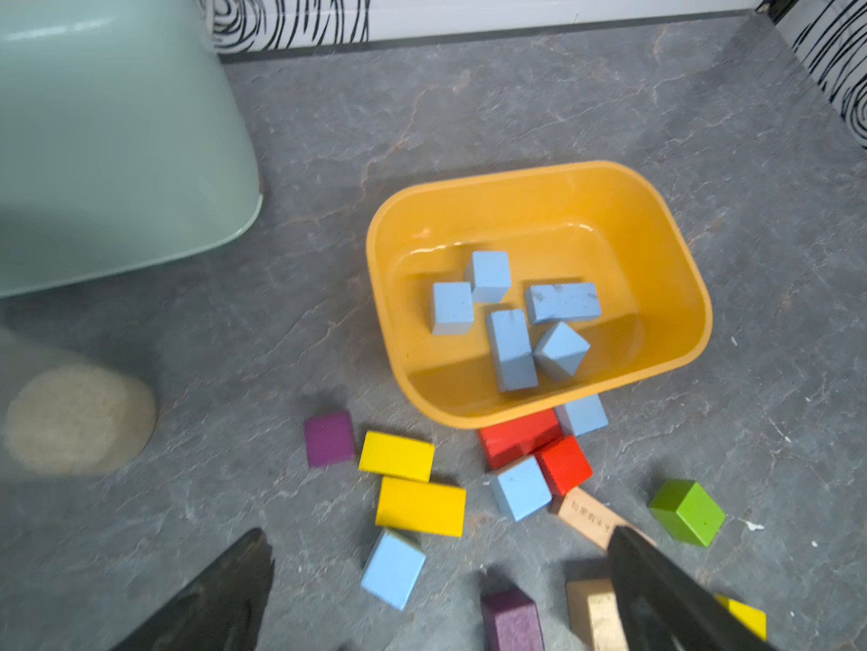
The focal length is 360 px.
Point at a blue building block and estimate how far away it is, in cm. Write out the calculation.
Pixel: (389, 577)
Opposite edges: (370, 558), (417, 579)
Apparent size = √((417 − 370)² + (579 − 558)²) = 51 px
Real size ≈ 3.1 cm
Depth = focal length × real size / apparent size = 360 × 3.1 / 51 = 21.9 cm
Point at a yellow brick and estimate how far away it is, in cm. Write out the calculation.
Pixel: (418, 507)
Opposite edges: (379, 500), (463, 513)
Apparent size = √((463 − 379)² + (513 − 500)²) = 85 px
Real size ≈ 5.8 cm
Depth = focal length × real size / apparent size = 360 × 5.8 / 85 = 24.6 cm
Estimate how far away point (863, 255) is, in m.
0.410
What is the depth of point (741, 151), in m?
0.430
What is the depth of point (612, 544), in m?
0.092
